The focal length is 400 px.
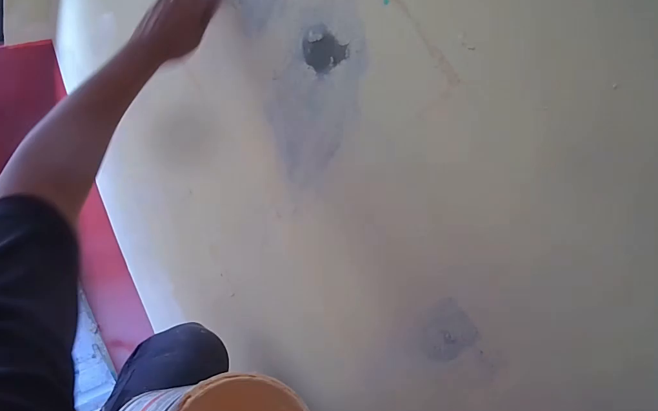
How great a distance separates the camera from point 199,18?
443mm

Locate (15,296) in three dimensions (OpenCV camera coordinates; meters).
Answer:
(-0.161, 0.045, 0.155)

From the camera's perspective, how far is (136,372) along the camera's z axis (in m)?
0.439

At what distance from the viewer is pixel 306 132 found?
1.413ft

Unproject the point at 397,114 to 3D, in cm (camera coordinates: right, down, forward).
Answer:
(6.3, -8.1, 34.5)

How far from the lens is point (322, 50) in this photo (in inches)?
15.27

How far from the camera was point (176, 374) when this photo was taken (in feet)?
1.407

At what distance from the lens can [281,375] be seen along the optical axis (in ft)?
1.909

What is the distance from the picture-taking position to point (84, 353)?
166.8 cm

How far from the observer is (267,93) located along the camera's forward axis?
45.9 centimetres

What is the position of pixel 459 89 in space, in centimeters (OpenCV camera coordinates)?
(10.7, -9.3, 29.8)

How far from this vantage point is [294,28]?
40.4 cm
